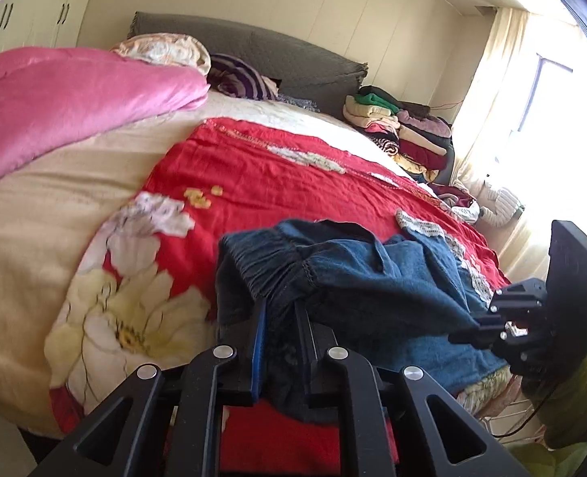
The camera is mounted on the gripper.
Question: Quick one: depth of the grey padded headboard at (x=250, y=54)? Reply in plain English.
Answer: Somewhere near 5 ft.

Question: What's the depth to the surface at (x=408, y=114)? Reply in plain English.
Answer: Close to 6 ft.

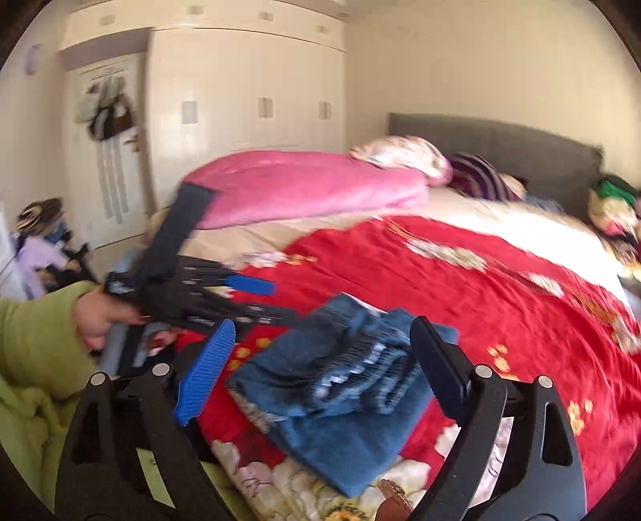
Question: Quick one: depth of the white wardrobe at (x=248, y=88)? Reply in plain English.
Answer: Somewhere near 6 ft.

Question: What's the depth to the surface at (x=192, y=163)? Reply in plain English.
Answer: Close to 6 ft.

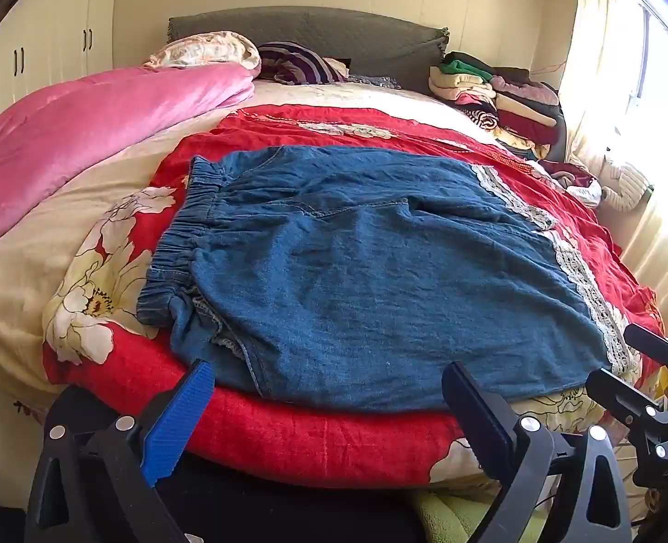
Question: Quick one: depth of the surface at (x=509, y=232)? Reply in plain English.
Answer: Somewhere near 1 ft.

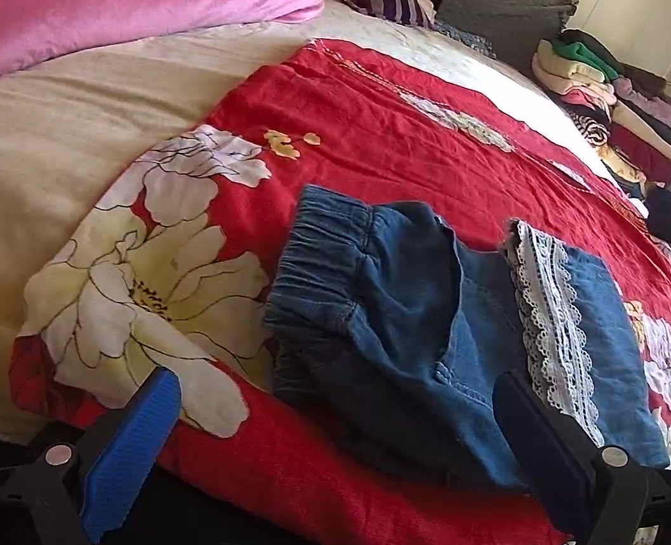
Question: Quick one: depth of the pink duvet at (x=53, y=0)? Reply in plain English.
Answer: Somewhere near 1 ft.

